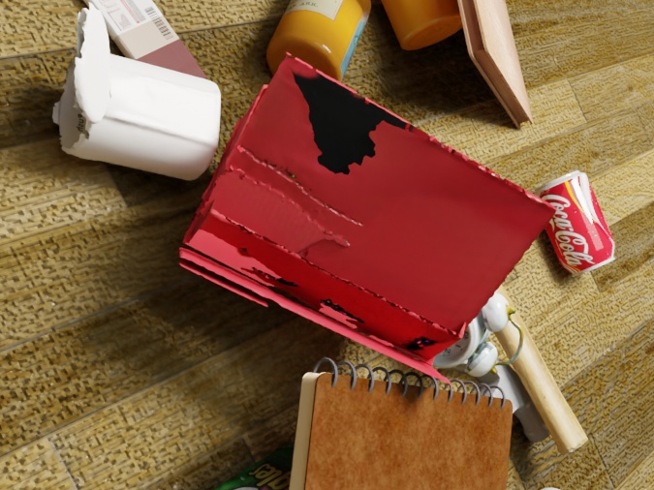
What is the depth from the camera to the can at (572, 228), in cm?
97.7
